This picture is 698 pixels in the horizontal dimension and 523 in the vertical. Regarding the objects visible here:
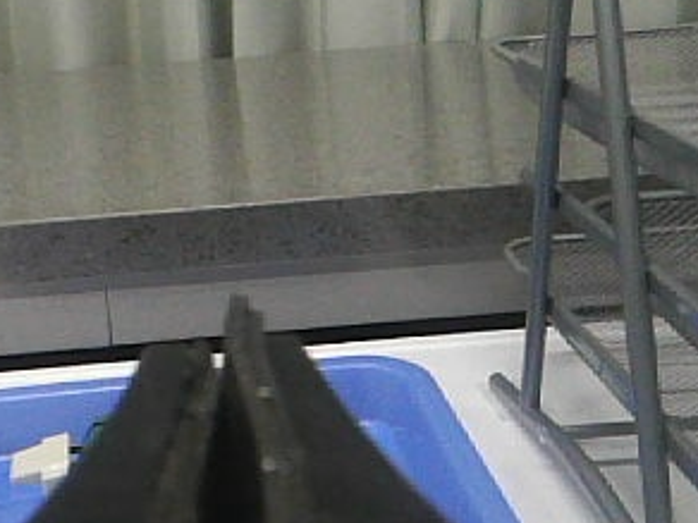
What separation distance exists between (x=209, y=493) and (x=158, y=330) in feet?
2.140

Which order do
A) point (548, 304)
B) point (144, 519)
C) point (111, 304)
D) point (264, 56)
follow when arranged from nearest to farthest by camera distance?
1. point (144, 519)
2. point (548, 304)
3. point (111, 304)
4. point (264, 56)

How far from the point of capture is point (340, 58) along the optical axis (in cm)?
128.7

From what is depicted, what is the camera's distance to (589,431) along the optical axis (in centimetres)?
60.9

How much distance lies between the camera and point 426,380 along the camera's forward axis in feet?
2.058

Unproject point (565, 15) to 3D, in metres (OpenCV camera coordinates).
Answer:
(0.093, -0.106, 0.511)

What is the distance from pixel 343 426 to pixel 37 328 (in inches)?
26.07

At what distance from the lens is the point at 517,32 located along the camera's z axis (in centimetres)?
137.2

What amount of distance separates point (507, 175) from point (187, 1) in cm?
64.6

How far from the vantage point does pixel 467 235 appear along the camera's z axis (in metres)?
0.752

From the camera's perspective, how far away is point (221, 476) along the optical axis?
0.367 ft

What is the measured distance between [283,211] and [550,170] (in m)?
0.214

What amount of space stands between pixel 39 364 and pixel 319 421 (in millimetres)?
672

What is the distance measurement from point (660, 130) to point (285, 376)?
34.7 centimetres

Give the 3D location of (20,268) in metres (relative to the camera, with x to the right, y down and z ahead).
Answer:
(-0.202, 0.005, 0.711)

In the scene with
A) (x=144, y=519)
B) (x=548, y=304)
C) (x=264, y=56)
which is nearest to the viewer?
(x=144, y=519)

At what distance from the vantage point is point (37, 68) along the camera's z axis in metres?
1.318

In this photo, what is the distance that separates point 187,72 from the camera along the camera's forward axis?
1.233m

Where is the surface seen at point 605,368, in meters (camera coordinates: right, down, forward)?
(0.110, 0.046, 0.535)

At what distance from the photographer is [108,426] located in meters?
0.100

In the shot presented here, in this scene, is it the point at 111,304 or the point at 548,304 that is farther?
the point at 111,304

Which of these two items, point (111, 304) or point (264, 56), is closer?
point (111, 304)
